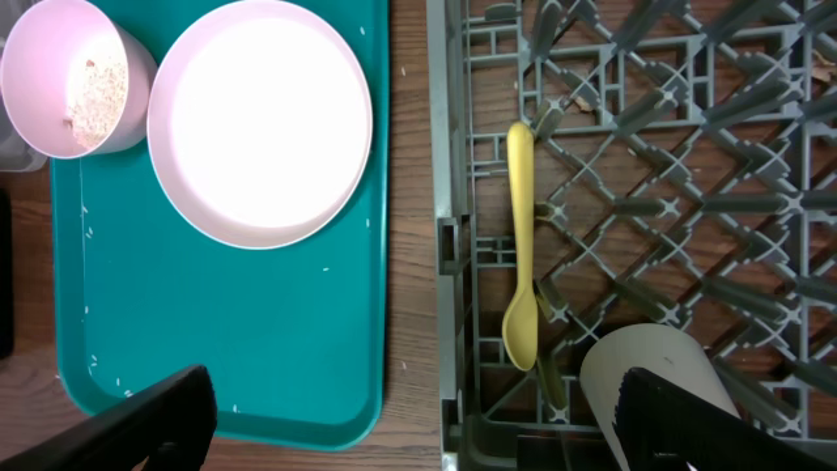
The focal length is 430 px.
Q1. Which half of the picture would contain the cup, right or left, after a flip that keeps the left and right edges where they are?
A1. left

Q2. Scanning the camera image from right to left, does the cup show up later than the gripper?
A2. yes

